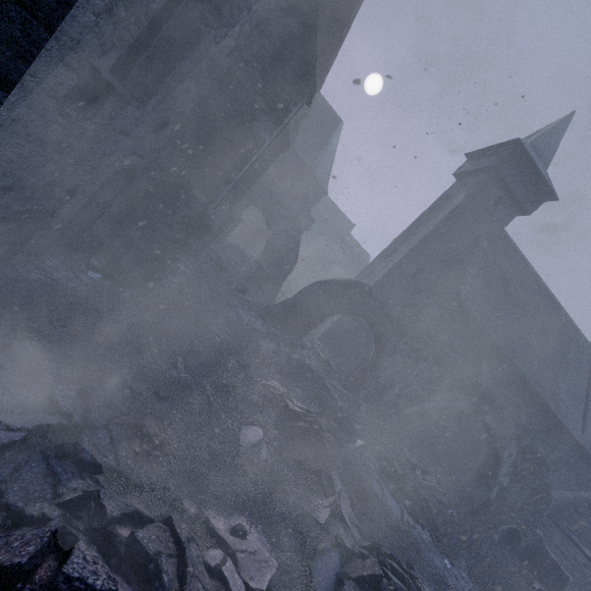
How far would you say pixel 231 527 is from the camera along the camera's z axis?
332cm

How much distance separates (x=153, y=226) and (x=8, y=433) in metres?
4.17

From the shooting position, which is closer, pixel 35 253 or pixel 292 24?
pixel 35 253

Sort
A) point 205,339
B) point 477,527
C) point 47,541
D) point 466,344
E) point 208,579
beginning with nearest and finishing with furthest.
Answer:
point 47,541 < point 208,579 < point 205,339 < point 477,527 < point 466,344

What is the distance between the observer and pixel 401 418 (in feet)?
43.4

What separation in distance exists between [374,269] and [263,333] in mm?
11821

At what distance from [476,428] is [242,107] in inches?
818

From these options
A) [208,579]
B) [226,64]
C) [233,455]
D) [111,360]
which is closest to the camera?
[208,579]

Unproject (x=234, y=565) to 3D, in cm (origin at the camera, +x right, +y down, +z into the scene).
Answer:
(-57, 251, 284)

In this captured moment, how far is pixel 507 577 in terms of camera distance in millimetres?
10279

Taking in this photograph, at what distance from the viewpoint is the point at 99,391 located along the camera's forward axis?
11.0 feet

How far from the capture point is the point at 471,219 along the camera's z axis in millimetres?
18243

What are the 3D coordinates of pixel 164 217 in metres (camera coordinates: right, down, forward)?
(-2.41, -1.42, 5.76)

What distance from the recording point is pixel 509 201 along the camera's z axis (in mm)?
18251

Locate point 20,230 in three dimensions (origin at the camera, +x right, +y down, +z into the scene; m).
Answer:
(-3.53, -0.83, 3.99)

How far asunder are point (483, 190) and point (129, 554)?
21.1 meters

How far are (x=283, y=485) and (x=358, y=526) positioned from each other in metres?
1.66

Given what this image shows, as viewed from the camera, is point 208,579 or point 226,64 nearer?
point 208,579

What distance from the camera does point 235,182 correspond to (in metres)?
5.96

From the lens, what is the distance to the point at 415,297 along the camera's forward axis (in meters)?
18.8

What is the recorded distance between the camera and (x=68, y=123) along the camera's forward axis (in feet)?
10.8

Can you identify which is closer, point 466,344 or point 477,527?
point 477,527

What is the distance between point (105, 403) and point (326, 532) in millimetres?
3664
